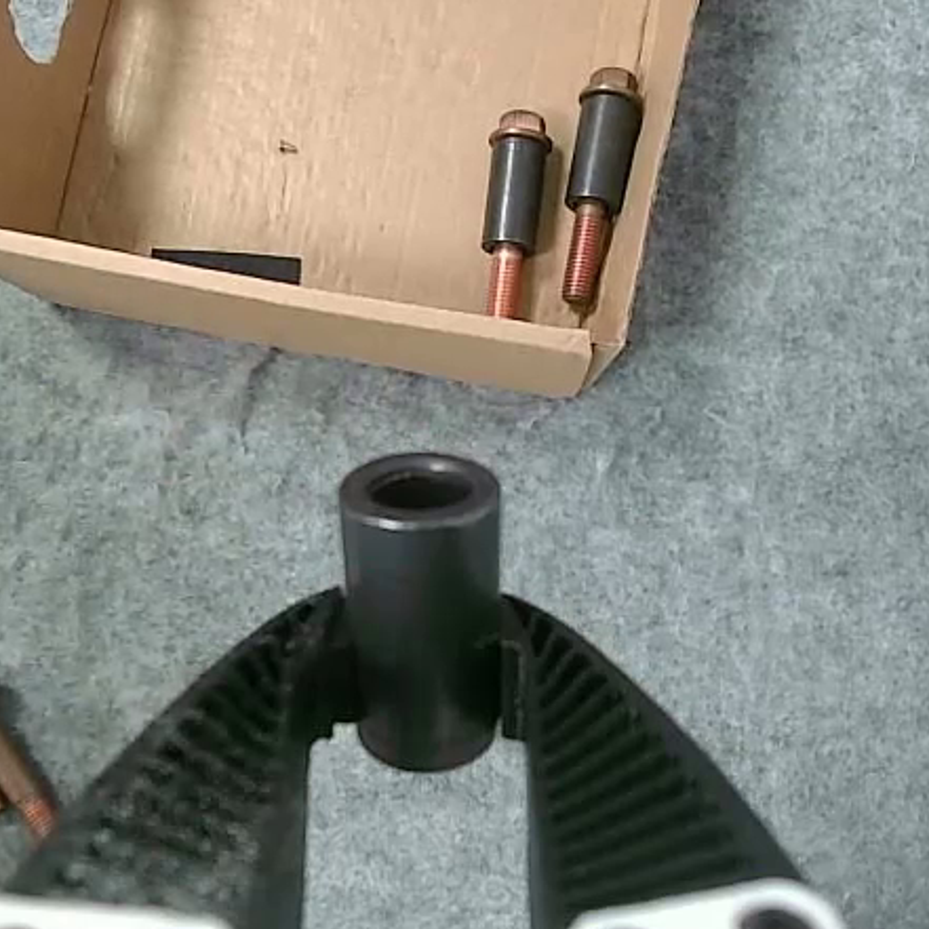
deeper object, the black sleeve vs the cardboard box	The cardboard box
